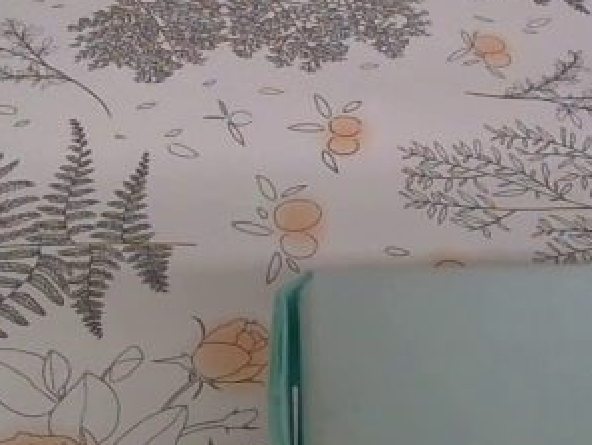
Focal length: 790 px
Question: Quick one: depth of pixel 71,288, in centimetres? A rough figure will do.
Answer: 20 cm

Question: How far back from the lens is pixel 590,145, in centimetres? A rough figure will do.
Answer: 23 cm

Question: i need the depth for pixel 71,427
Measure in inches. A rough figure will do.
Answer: 7 in

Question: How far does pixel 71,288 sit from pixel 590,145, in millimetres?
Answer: 150 mm

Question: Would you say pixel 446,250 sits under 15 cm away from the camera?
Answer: no

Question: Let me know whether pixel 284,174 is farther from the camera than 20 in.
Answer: no

